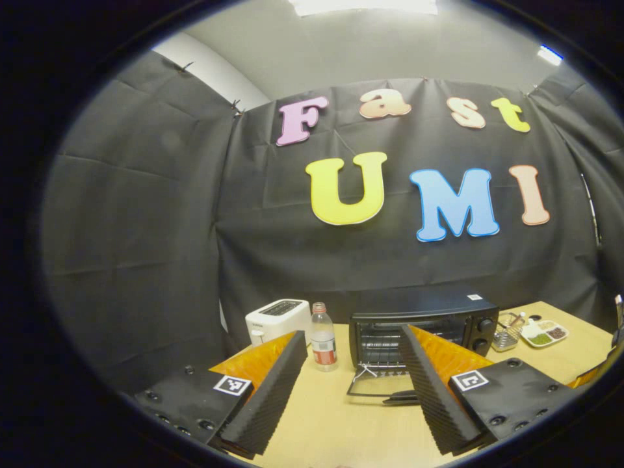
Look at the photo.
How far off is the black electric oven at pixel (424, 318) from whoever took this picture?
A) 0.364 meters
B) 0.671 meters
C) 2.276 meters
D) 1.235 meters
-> A
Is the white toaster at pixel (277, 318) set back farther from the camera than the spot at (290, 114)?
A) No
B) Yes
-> A
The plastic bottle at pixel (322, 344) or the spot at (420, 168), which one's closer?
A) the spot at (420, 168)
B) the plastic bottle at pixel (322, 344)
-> B
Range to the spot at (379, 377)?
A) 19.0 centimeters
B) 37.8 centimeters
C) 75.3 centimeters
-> B
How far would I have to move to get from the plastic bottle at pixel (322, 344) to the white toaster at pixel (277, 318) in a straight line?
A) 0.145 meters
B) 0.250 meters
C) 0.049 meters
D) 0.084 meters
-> A
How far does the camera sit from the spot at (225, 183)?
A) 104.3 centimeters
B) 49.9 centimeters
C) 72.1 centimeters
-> A
